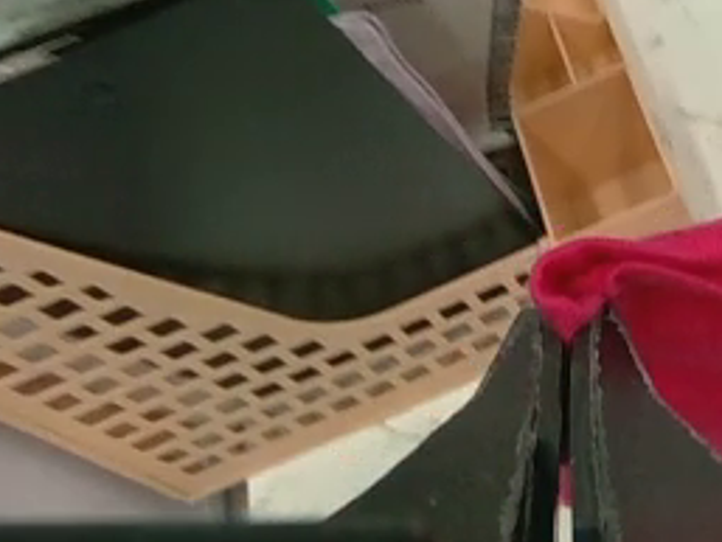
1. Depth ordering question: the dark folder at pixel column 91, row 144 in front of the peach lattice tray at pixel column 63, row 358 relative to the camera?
Yes.
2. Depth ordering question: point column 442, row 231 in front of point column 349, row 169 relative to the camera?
No.
